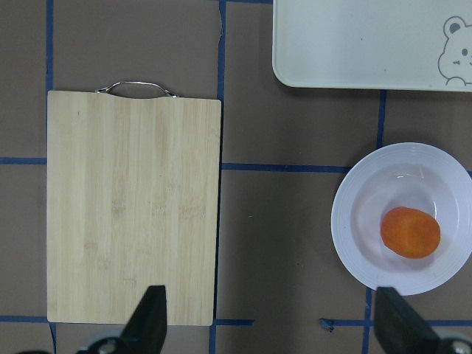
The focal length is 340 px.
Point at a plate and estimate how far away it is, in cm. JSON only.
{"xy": [411, 175], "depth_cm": 50.5}
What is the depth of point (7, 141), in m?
0.489
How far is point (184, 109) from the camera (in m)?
0.490
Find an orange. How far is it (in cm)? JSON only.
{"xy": [410, 231], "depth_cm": 45.8}
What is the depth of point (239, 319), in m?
0.527
